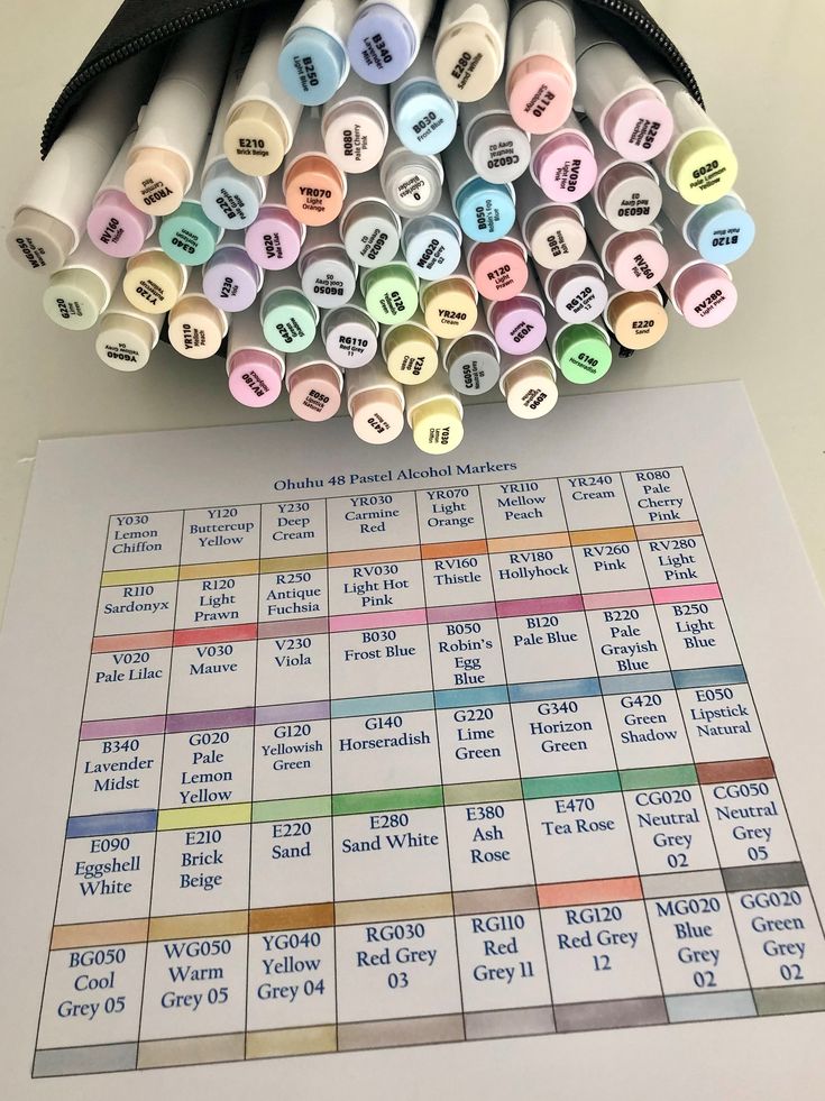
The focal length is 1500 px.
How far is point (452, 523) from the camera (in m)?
0.41
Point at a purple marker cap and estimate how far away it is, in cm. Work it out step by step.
Position in the image: (118, 225)
Opposite edges: (94, 204), (143, 246)
Size in pixels = √((143 - 94)² + (246 - 204)²) = 65 px
Physical size ≈ 1.6 cm
Depth = focal length × physical size / size in pixels = 1500 × 1.6 / 65 = 36.9 cm
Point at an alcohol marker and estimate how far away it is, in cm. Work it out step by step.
Position in the image: (78, 166)
Opposite edges: (21, 265), (149, 52)
Size in pixels = √((149 - 21)² + (265 - 52)²) = 249 px
Physical size ≈ 6.3 cm
Depth = focal length × physical size / size in pixels = 1500 × 6.3 / 249 = 38.0 cm
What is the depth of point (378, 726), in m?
0.37
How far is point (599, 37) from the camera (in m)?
0.38
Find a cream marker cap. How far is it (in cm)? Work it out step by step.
Position in the image: (434, 415)
Opposite edges: (430, 378), (441, 453)
Size in pixels = √((441 - 430)² + (453 - 378)²) = 76 px
Physical size ≈ 2.0 cm
Depth = focal length × physical size / size in pixels = 1500 × 2.0 / 76 = 39.5 cm
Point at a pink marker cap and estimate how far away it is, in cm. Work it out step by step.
Position in the image: (540, 94)
Opposite edges: (540, 56), (540, 132)
Size in pixels = 132 - 56 = 76 px
Physical size ≈ 1.8 cm
Depth = focal length × physical size / size in pixels = 1500 × 1.8 / 76 = 35.5 cm
